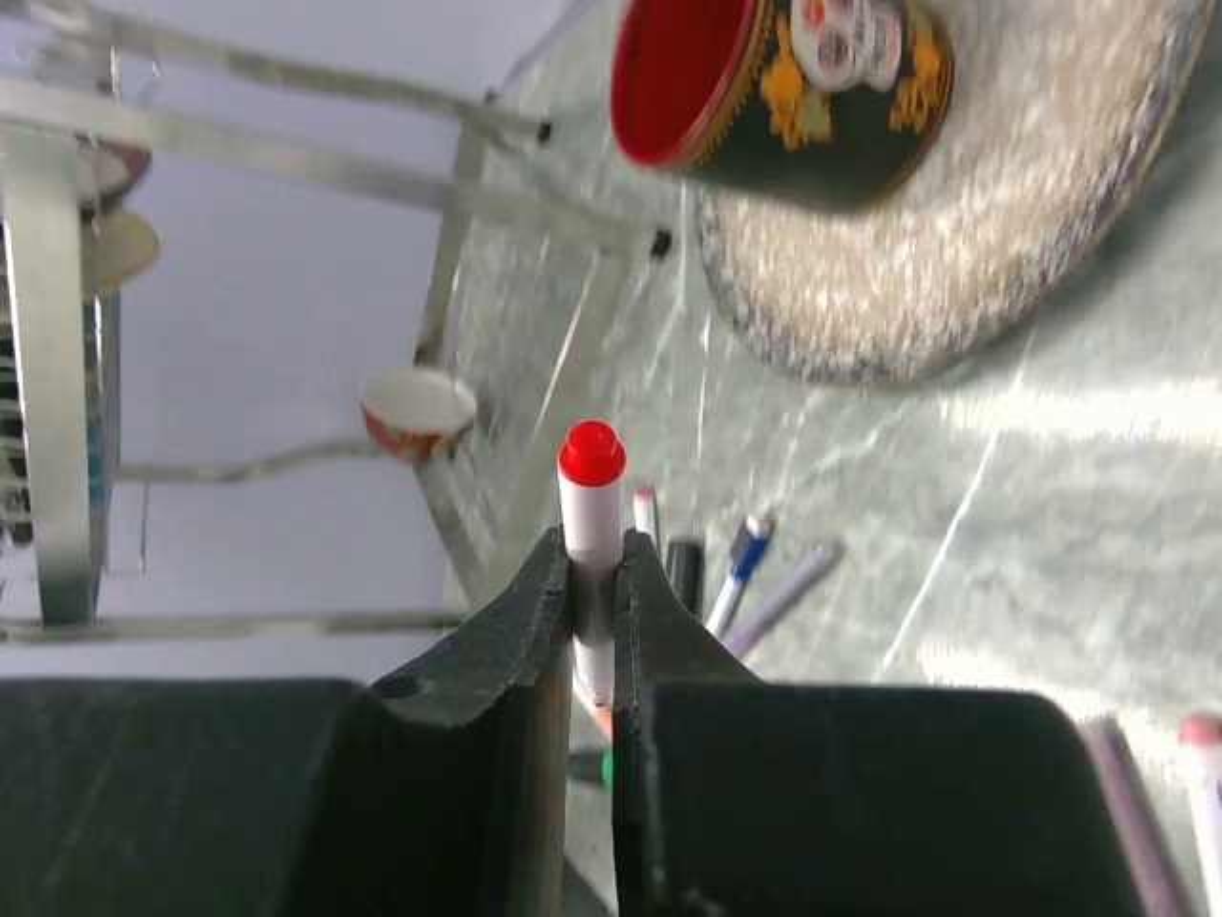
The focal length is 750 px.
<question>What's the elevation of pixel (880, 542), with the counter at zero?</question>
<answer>Approx. 0.0 centimeters</answer>
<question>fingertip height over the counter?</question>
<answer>Approx. 21.3 centimeters</answer>
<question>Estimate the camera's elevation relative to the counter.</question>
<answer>Approx. 28.6 centimeters</answer>
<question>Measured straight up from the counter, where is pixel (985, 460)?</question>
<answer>Approx. 0.0 centimeters</answer>
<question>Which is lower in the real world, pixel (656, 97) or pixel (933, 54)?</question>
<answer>Pixel (933, 54)</answer>
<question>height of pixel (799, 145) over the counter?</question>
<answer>Approx. 7.6 centimeters</answer>
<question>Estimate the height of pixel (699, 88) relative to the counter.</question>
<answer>Approx. 8.6 centimeters</answer>
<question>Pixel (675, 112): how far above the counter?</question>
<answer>Approx. 9.6 centimeters</answer>
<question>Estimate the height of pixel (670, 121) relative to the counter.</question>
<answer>Approx. 9.9 centimeters</answer>
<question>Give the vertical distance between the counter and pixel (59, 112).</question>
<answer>Approx. 34.3 centimeters</answer>
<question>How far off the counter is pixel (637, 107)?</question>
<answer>Approx. 11.2 centimeters</answer>
